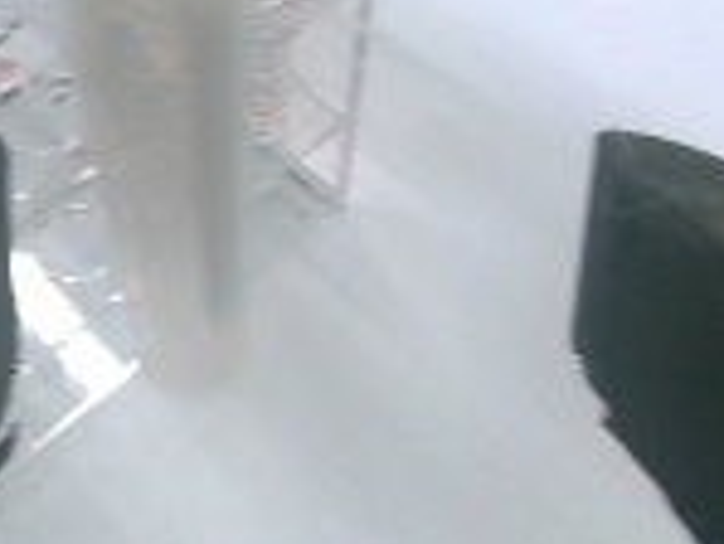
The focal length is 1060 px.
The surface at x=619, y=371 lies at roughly 10.2 cm from the camera.
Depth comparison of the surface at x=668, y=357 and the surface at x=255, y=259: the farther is the surface at x=255, y=259.
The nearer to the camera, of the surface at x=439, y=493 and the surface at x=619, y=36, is the surface at x=439, y=493.
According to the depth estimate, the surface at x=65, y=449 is 20.9 cm from the camera.
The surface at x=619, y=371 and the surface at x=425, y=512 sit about 11.5 cm from each other.
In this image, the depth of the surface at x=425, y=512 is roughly 21.0 cm.
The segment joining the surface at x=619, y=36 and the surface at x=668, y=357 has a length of 20.8 cm.
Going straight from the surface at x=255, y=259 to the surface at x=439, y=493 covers 6.6 cm.
